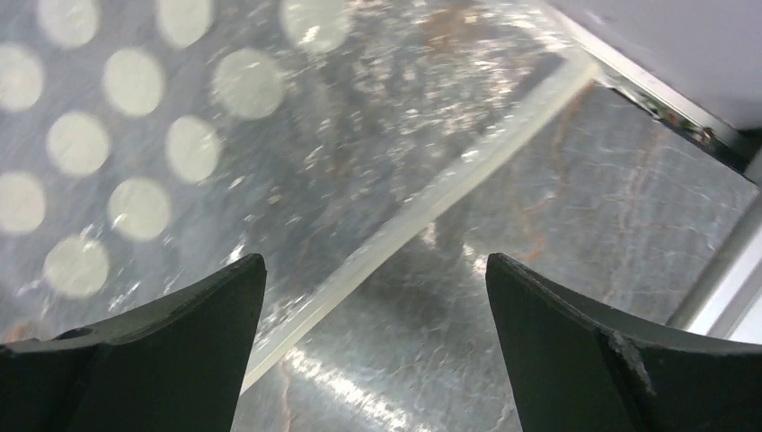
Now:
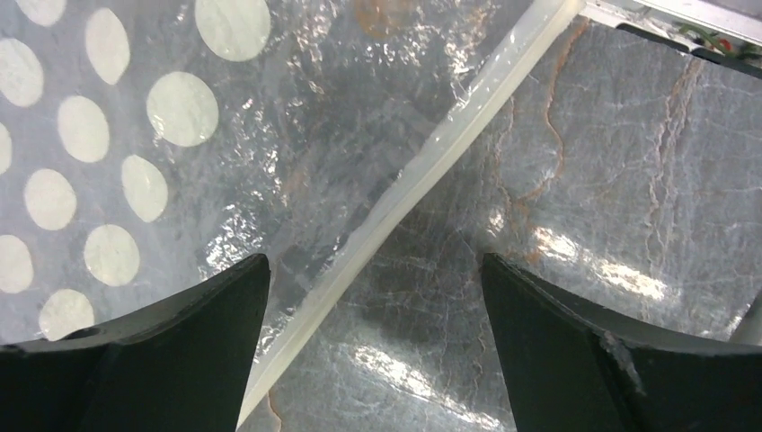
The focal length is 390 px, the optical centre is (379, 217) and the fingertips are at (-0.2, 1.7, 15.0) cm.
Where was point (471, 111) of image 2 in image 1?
[503, 135]
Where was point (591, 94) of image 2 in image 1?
[589, 138]
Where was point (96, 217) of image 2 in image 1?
[129, 169]
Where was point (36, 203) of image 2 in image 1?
[60, 145]
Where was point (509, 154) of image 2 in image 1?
[523, 174]
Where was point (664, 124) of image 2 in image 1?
[636, 170]
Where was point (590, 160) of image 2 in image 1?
[581, 189]
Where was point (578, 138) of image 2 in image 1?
[575, 170]
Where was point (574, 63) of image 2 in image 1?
[581, 112]
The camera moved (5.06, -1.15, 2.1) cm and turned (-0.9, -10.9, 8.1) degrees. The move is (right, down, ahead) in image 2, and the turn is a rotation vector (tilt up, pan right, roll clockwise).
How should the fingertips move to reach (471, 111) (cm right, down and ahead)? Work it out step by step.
Match in image 1: (503, 135)
Lens distortion: small
Without the rotation = (503, 135) rotated by (0.9, 10.9, -8.1) degrees = (577, 98)
Shift in x = 577 − 471 = 106 px
Pixels from centre = 577 − 379 = 198 px
Depth = (focal length × move right − pixels from centre × move ahead) / shift = (390 × 5.06 − 198 × 2.1) / 106 = (1973.4 − 415.8) / 106 = 1557.6 / 106 = 14.7 cm
Right of the camera = (x − centre x) × depth / focal length = (471 − 379) × 14.7 / 390 = 3.5 cm
Down from the camera = (y − centre y) × depth / focal length = (111 − 217) × 14.7 / 390 = -4.0 cm
Offset = (right, down, depth) − fingertips = (3.5, -4.0, 14.7) − (-0.2, 1.7, 15.0) = (3.7, -5.7, -0.3) cm
Between the fingers? no
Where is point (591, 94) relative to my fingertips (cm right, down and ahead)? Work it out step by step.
Match in image 1: (589, 138)
Lens distortion: small
Without the rotation = (589, 138) rotated by (0.9, 10.9, -8.1) degrees = (682, 82)
Shift in x = 682 − 591 = 91 px
Pixels from centre = 682 − 379 = 303 px
Depth = (focal length × move right − pixels from centre × move ahead) / shift = (390 × 5.06 − 303 × 2.1) / 91 = (1973.4 − 636.3) / 91 = 1337.1 / 91 = 14.7 cm
Right of the camera = (x − centre x) × depth / focal length = (591 − 379) × 14.7 / 390 = 8.0 cm
Down from the camera = (y − centre y) × depth / focal length = (94 − 217) × 14.7 / 390 = -4.6 cm
Offset = (right, down, depth) − fingertips = (8.0, -4.6, 14.7) − (-0.2, 1.7, 15.0) = (8.2, -6.3, -0.3) cm
Between the fingers? no
